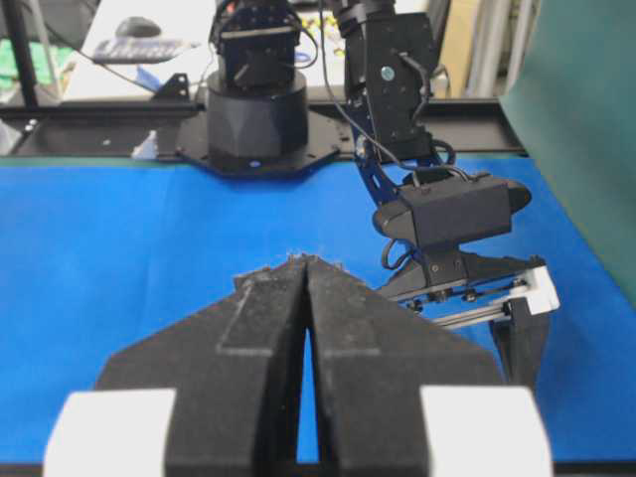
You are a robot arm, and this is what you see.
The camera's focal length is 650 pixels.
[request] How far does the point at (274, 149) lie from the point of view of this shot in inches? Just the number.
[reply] 30.2
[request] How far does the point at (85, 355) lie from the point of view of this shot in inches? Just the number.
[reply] 20.3
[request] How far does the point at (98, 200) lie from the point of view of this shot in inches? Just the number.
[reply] 27.8
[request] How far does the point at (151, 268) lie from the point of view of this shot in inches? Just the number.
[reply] 24.0
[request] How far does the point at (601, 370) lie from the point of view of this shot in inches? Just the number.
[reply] 20.4
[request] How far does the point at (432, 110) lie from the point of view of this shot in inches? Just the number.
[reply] 36.3
